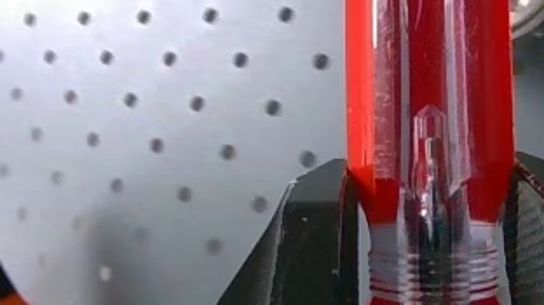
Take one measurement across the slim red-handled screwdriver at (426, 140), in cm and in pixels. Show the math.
Real span ~ 2.3 cm
Opposite edges: (348, 143), (512, 138)
Apparent span = sqrt((512 - 348)**2 + (143 - 138)**2) = 164 px
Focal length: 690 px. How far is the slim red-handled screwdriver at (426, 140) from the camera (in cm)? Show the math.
Distance from the camera = focal length * real span / apparent span = 690 * 2.3 / 164 = 9.7 cm
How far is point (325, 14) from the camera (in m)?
0.246
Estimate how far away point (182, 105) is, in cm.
25.9
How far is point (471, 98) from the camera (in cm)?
9.3
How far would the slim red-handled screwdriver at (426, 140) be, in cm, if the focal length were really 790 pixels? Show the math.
Distance from the camera = focal length * real span / apparent span = 790 * 2.3 / 164 = 11.1 cm
